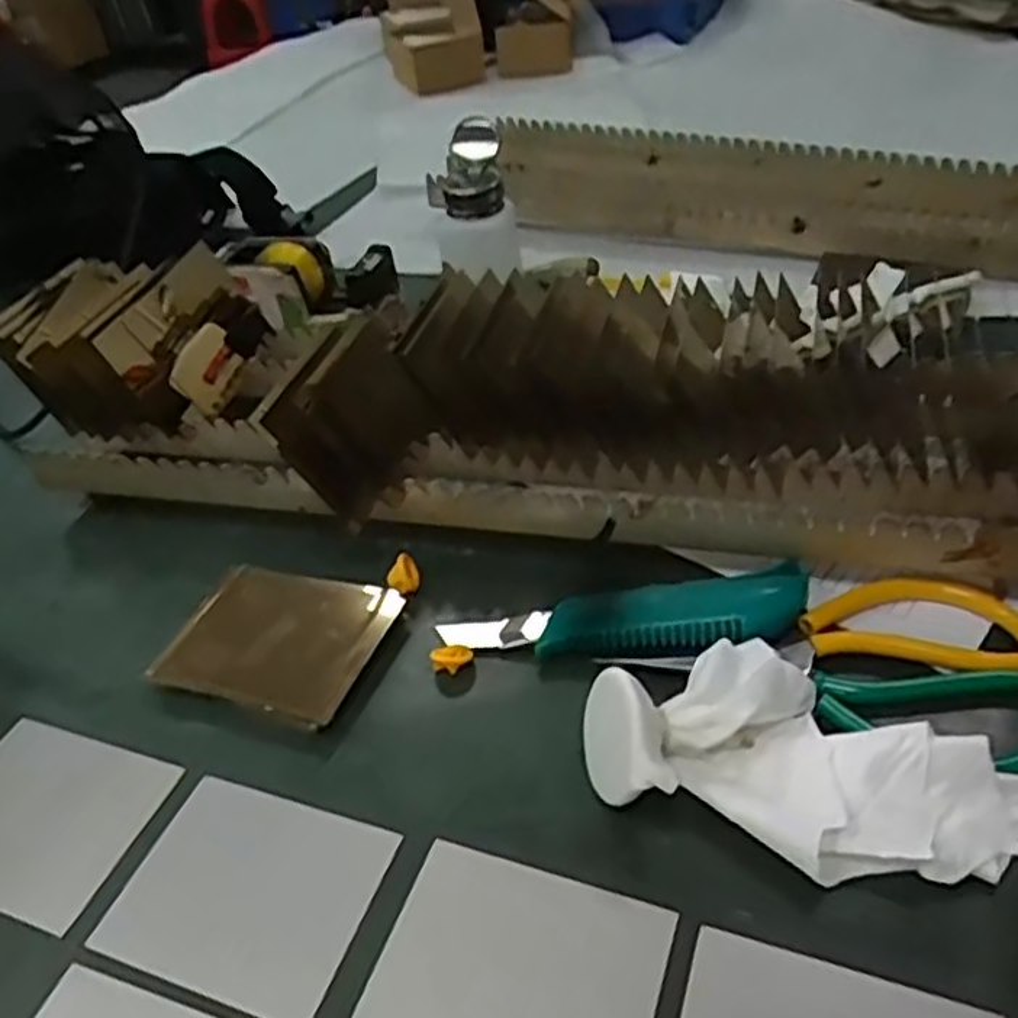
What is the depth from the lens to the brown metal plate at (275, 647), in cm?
45.3
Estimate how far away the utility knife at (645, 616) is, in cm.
44.0
